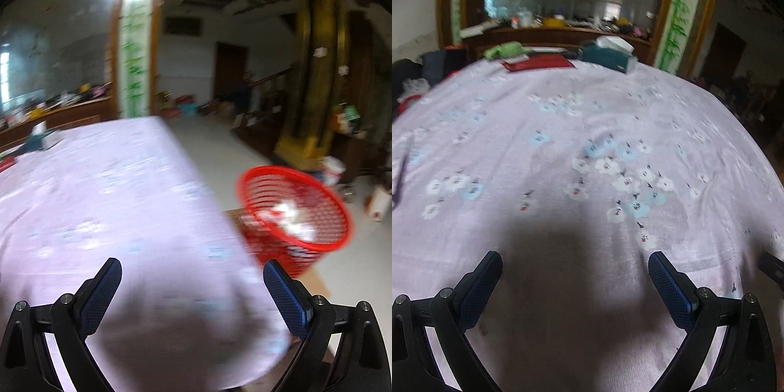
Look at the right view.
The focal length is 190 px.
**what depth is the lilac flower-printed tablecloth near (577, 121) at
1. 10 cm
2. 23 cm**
2. 23 cm

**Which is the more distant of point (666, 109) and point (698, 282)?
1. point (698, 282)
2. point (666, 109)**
2. point (666, 109)

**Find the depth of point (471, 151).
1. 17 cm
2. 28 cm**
1. 17 cm

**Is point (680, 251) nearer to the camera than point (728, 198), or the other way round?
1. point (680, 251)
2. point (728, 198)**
1. point (680, 251)

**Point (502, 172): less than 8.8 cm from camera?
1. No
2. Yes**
1. No

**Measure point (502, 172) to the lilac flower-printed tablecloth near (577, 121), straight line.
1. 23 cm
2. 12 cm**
2. 12 cm

